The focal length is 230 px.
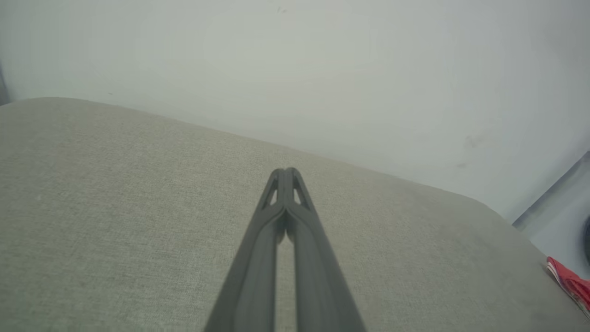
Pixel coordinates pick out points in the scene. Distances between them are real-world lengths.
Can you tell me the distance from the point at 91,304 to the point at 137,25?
592 millimetres

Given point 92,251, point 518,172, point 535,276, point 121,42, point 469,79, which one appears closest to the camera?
point 92,251

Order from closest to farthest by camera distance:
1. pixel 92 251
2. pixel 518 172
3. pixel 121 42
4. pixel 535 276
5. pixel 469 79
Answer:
pixel 92 251
pixel 535 276
pixel 121 42
pixel 469 79
pixel 518 172

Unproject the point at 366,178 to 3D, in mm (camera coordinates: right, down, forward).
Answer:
(146, 44, 464)

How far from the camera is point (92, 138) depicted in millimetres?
301

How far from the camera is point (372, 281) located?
0.250m

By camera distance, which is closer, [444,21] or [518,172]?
[444,21]

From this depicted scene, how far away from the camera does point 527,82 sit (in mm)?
666

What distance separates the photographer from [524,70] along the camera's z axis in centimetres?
64.6

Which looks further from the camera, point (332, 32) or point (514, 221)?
point (514, 221)

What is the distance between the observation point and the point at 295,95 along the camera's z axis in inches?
24.48

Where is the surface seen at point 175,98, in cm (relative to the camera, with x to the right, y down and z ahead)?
(-32.1, -15.7, 60.4)

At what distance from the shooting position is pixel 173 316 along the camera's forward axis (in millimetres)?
165

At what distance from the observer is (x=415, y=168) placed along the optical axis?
31.03 inches

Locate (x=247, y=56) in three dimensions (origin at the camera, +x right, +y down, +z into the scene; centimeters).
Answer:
(-11.8, -25.3, 56.3)

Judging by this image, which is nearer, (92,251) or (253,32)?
(92,251)

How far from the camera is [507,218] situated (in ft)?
3.283

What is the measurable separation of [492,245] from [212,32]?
736mm

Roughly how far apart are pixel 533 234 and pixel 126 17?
1.641 m

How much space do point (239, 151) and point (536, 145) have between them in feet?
3.502

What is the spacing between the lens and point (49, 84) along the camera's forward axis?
1.849 feet

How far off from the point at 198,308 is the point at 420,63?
27.95 inches

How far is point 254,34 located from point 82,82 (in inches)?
18.60
